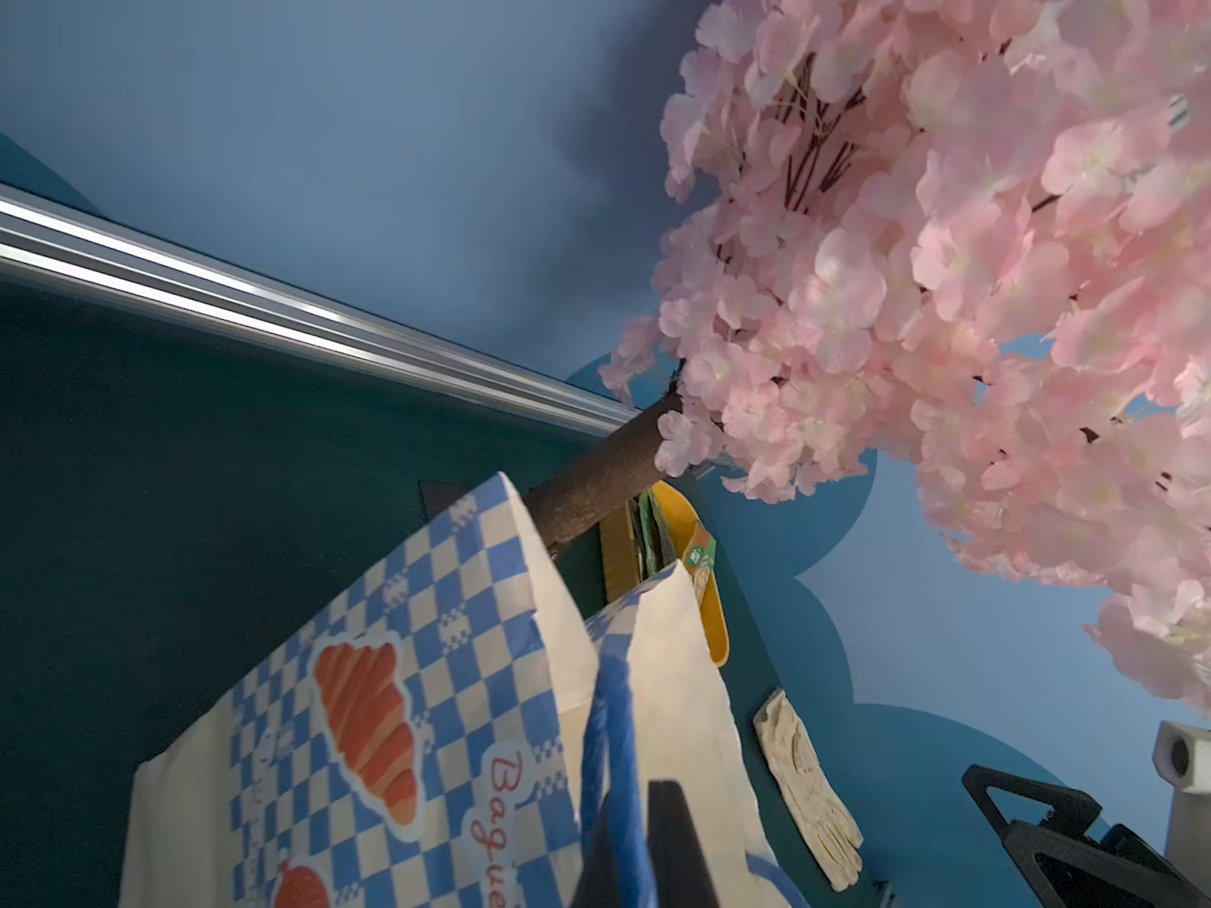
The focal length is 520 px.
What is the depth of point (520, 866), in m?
0.129
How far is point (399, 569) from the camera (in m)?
0.176
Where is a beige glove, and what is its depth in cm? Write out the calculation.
Pixel: (823, 820)
Edges: (763, 707), (856, 879)
Apparent size = √((856 − 763)² + (879 − 707)²) = 196 px
True size ≈ 25.4 cm
Depth = focal length × true size / apparent size = 520 × 25.4 / 196 = 67.4 cm
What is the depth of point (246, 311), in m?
0.340
